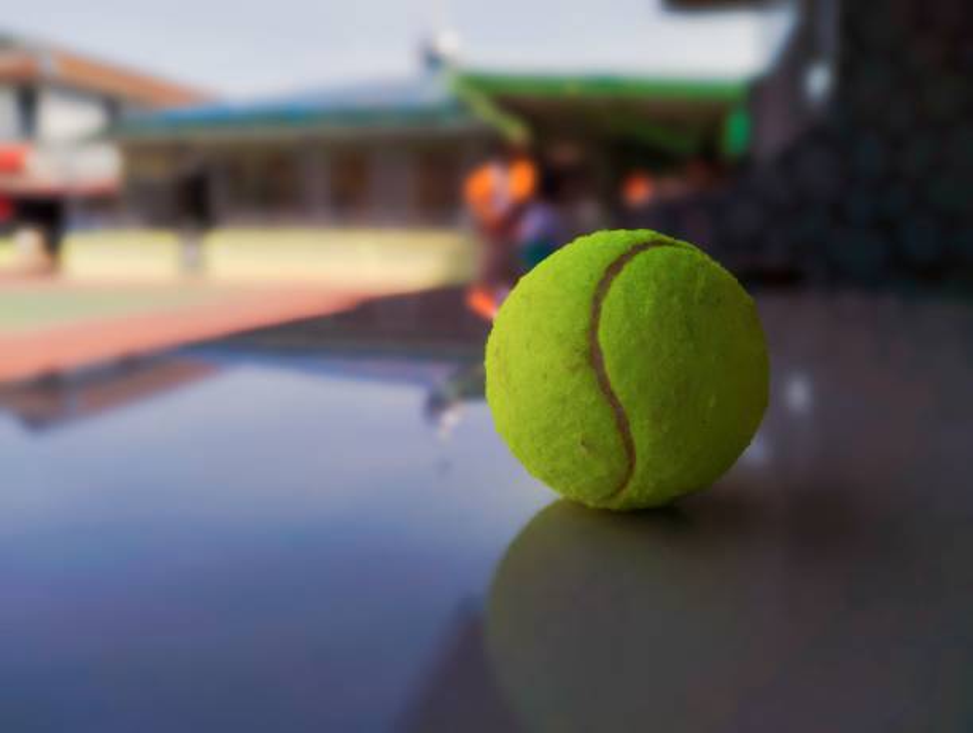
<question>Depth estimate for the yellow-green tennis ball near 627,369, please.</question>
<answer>Around 309 mm</answer>
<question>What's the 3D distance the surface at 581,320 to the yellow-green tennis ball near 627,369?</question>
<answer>Around 16 mm</answer>
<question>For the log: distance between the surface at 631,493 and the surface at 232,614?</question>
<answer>Around 97 mm</answer>
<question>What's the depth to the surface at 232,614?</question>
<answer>Around 299 mm</answer>
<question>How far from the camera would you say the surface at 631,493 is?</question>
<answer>Around 311 mm</answer>
